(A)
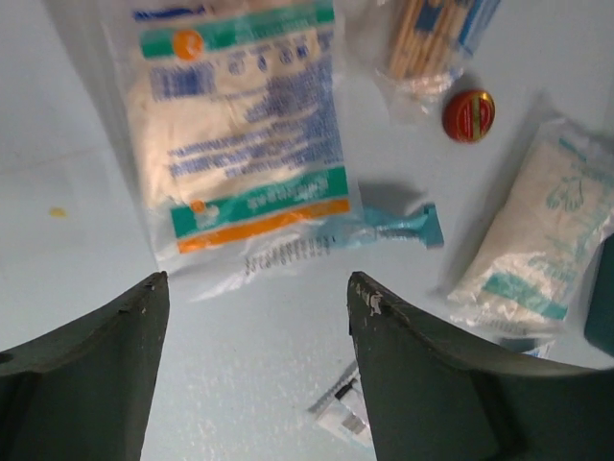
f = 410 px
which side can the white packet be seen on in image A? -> Right
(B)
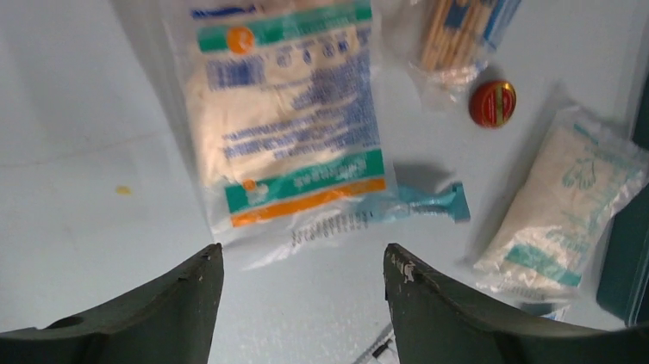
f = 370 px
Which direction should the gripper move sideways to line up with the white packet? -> Right
